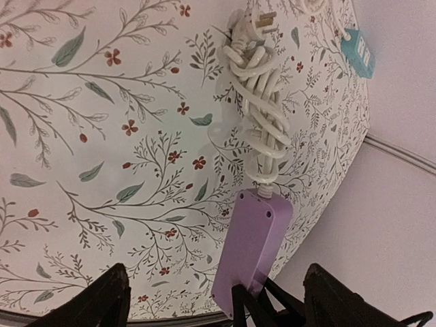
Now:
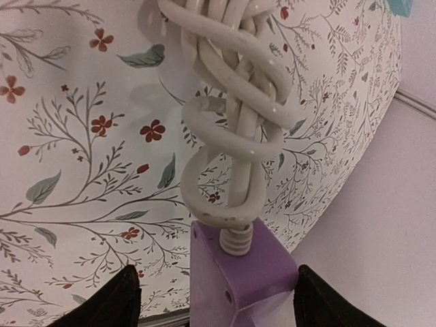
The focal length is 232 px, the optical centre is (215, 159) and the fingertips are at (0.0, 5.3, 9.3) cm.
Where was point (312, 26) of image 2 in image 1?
[293, 98]
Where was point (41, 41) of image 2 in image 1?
[152, 103]
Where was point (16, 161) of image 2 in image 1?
[119, 171]
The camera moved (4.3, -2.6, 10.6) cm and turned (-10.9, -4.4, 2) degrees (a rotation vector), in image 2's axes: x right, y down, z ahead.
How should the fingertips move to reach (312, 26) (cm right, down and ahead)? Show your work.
Same point in image 1: (293, 98)
Lens distortion: too large to triangulate
Depth by eye ≈ 18.3 cm
Right of the camera ≈ 9.2 cm
Down from the camera ≈ -12.7 cm
From the fingertips = (right, down, depth) - fingertips = (9.2, -12.7, 18.3) - (0.0, 5.3, 9.3) = (9.2, -18.0, 9.0) cm
Between the fingers? no
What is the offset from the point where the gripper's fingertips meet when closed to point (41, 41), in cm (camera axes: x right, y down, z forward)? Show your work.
Same point in image 1: (152, 103)
Lens distortion: too large to triangulate
Depth by eye ≈ 8.2 cm
Right of the camera ≈ -8.6 cm
Down from the camera ≈ -5.8 cm
From the fingertips = (right, down, depth) - fingertips = (-8.6, -5.8, 8.2) - (0.0, 5.3, 9.3) = (-8.6, -11.1, -1.1) cm
Between the fingers? no
